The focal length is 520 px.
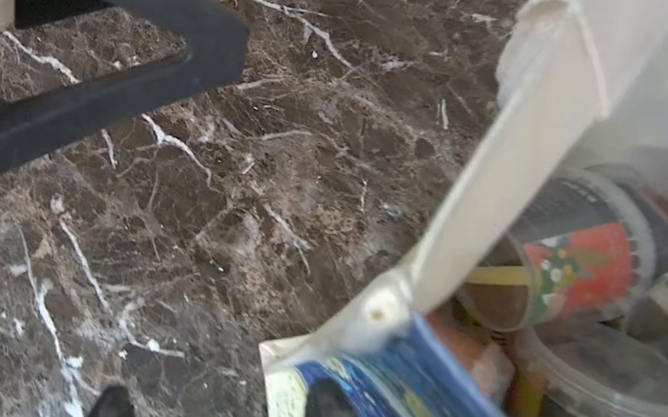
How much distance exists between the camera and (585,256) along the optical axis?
273 millimetres

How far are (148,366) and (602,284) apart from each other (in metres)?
0.280

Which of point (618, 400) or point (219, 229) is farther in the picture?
point (219, 229)

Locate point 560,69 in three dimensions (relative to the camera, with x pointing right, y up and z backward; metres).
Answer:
(0.049, 0.030, -0.128)

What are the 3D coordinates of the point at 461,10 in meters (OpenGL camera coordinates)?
(0.111, 0.170, -0.485)

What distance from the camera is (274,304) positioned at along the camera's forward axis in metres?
0.394

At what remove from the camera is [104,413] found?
83 mm

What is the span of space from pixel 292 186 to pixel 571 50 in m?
0.307

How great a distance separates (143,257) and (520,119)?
339 mm

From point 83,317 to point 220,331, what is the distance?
10.5cm

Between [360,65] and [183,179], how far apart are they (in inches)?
7.15

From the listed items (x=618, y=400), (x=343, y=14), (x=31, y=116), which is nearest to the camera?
(x=31, y=116)

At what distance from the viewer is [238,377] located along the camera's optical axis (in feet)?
1.238

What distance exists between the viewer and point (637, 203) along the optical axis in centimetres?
29.5

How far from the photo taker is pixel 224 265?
1.313 feet

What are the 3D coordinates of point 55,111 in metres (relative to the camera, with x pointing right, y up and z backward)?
(-0.063, 0.020, -0.106)

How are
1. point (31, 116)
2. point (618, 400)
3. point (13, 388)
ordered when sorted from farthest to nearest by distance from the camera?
1. point (13, 388)
2. point (618, 400)
3. point (31, 116)

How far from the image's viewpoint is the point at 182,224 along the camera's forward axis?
40.7 centimetres

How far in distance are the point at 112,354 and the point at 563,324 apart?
0.285m

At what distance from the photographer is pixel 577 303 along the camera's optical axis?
0.907 feet

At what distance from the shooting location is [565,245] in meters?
0.270

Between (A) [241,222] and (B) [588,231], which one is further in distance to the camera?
(A) [241,222]
